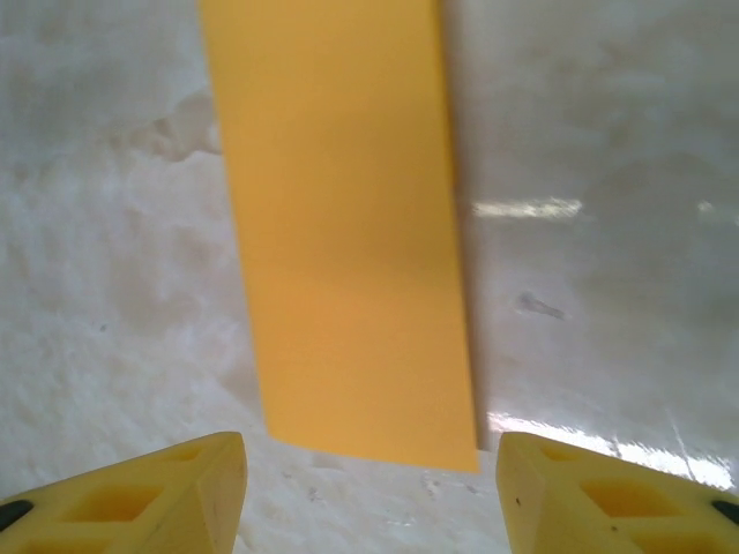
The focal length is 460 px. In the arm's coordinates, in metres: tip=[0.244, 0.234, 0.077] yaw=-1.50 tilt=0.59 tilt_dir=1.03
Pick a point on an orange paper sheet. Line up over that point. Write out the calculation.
Orange paper sheet: pixel (329, 85)
Where the gripper would land: (467, 366)
Gap right in the image ≈ -0.051 m
Gap up in the image ≈ 0.096 m
Image right, in the arm's axes = (cos(yaw), sin(yaw)) = (cos(-1.50), sin(-1.50)) = (0.071, -0.997)
Image up, in the arm's axes = (-sin(yaw), cos(yaw)) = (0.997, 0.071)
Move = gap right * image right + gap up * image up = -0.051 * (0.071, -0.997) + 0.096 * (0.997, 0.071) = (0.092, 0.058) m
Goal = tip + move = (0.244, 0.234) + (0.092, 0.058) = (0.336, 0.292) m
Length of the move = sqrt(0.092^2 + 0.058^2) = 0.109 m
Lined up to begin with (within 0.02 m)? 0.109 >= 0.02, so no
